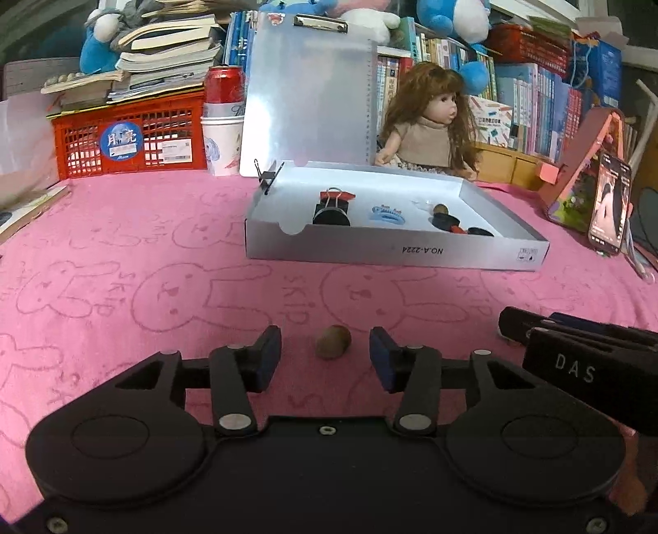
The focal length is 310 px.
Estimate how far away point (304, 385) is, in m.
0.149
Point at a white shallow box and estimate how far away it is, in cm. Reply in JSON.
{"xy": [394, 252], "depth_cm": 25.1}
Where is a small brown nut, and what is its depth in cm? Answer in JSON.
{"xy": [333, 347], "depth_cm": 16.5}
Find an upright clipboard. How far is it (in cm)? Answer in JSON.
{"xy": [309, 98], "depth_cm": 46.2}
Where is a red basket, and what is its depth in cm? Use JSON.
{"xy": [127, 139], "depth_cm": 46.4}
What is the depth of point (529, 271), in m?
0.276
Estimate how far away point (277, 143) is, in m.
0.461
